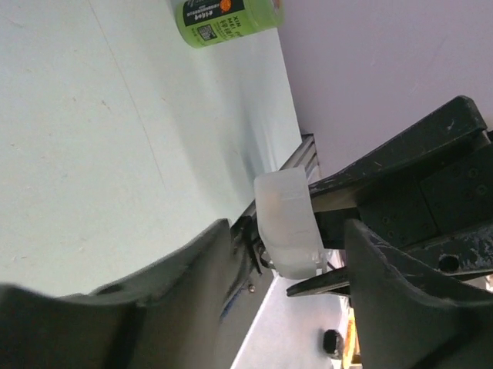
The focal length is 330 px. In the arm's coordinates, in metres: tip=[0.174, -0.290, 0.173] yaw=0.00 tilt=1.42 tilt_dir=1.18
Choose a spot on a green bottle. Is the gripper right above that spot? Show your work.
Green bottle: pixel (213, 21)
Spot straight below the gripper: (268, 228)
Offset right in the picture ≈ 0.095 m, after correcting for the viewing angle (in raw pixels, the point is left of the landing spot)
Offset up in the picture ≈ 0.236 m
Picture right, in the arm's axes = (cos(yaw), sin(yaw)) = (cos(0.00), sin(0.00)) = (1.000, 0.000)
Picture up, in the arm's axes = (-sin(yaw), cos(yaw)) = (0.000, 1.000)
Move = offset right × picture right + offset up × picture up = 0.095 × (1.000, 0.000) + 0.236 × (0.000, 1.000) = (0.095, 0.236) m
New position = tip + move = (0.174, -0.290) + (0.095, 0.236) = (0.269, -0.054) m
Length of the move = √(0.095² + 0.236²) = 0.254 m
Lined up (within 0.02 m)? 0.254 ≥ 0.02, so no
